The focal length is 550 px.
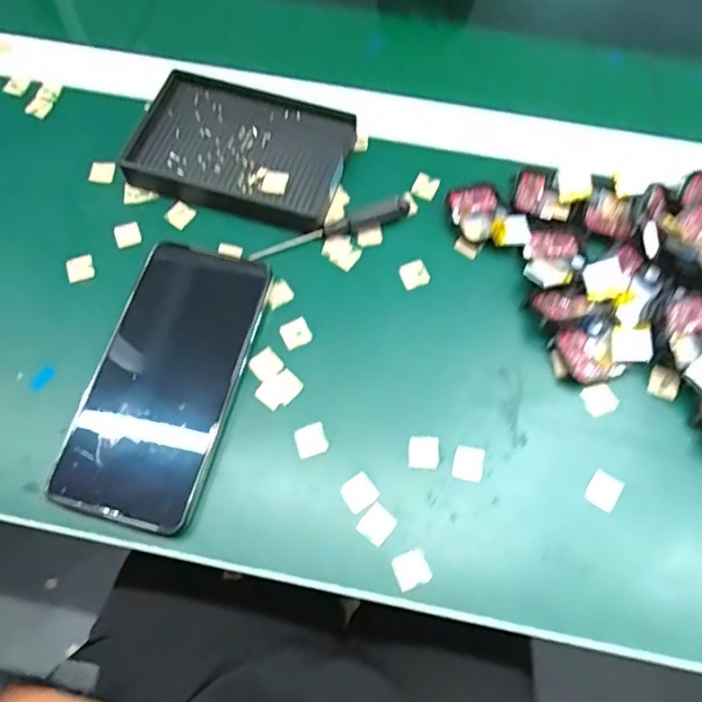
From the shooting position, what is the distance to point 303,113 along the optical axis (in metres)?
0.385

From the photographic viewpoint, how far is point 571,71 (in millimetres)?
1285

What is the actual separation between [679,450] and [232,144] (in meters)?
0.336

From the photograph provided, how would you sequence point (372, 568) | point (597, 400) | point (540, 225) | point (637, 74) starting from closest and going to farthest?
point (372, 568) < point (597, 400) < point (540, 225) < point (637, 74)

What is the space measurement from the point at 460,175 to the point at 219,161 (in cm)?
16.3

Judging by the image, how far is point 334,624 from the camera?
0.511 metres

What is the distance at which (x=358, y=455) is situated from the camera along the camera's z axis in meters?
0.308

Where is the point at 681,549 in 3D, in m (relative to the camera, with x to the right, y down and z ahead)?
(0.176, 0.106, 0.294)

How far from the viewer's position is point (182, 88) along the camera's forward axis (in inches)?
15.28

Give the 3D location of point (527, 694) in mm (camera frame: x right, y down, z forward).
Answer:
(137, 266, 427)

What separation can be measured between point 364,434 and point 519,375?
100mm

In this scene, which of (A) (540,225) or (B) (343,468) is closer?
(B) (343,468)

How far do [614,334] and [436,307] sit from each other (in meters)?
0.106

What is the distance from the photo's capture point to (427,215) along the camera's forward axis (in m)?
0.371

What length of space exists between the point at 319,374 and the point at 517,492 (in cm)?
12.9

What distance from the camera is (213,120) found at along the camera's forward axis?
1.251 feet

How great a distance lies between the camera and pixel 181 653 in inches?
15.76

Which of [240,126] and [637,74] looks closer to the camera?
[240,126]

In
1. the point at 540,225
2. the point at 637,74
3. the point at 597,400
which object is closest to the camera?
the point at 597,400

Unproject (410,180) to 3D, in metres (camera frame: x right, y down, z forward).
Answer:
(0.041, -0.118, 0.383)

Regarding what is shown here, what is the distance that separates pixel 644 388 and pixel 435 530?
5.95 inches

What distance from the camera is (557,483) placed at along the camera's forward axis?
305 mm

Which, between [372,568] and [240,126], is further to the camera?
[240,126]
